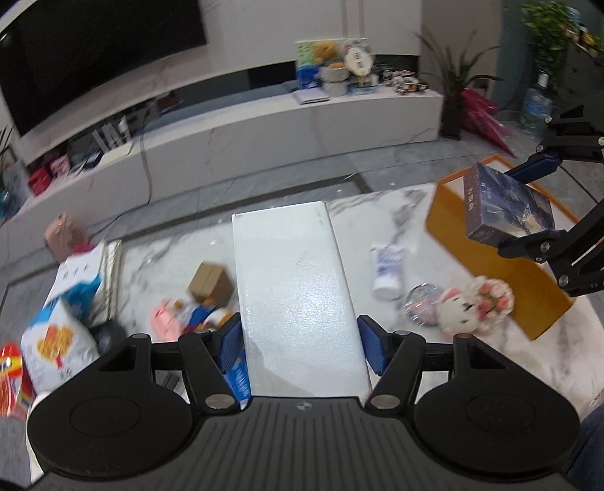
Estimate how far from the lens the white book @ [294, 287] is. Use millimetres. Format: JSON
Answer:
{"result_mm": 131}
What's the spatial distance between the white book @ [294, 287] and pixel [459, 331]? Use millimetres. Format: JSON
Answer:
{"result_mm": 303}
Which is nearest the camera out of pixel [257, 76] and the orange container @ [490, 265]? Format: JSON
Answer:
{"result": "orange container @ [490, 265]"}
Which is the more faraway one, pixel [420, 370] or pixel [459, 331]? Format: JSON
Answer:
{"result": "pixel [459, 331]"}
